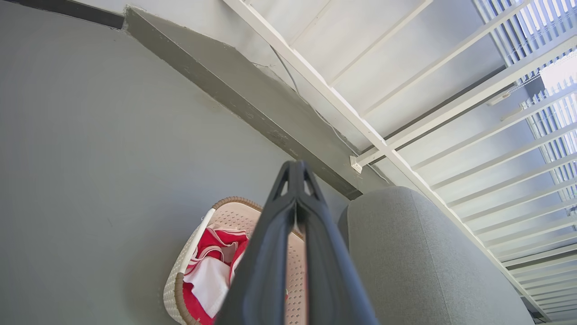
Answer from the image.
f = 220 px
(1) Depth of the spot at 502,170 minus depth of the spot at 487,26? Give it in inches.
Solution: 16
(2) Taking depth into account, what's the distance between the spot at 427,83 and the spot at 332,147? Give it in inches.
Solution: 20
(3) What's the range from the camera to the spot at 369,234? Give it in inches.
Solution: 25
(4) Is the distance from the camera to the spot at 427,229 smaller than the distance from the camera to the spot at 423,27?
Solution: yes
